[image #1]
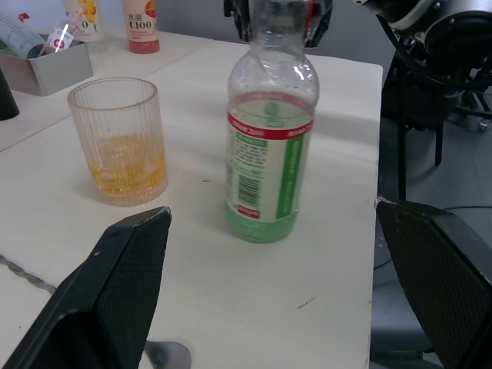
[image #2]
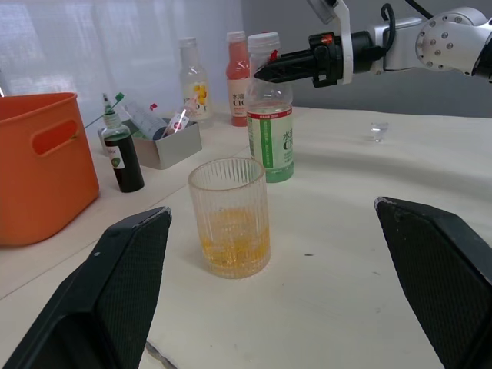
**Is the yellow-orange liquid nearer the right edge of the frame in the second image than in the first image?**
yes

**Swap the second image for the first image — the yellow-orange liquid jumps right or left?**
left

